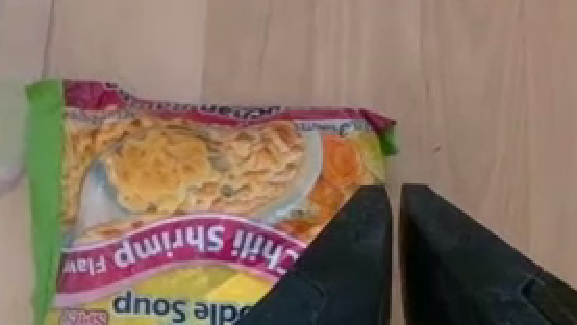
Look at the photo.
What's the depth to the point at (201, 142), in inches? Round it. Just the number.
10

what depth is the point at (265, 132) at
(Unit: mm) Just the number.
253

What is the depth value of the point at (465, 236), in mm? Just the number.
86

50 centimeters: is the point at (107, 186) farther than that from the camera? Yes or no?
no

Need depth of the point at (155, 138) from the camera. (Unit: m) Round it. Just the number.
0.25

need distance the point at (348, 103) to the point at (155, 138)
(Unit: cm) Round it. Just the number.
8

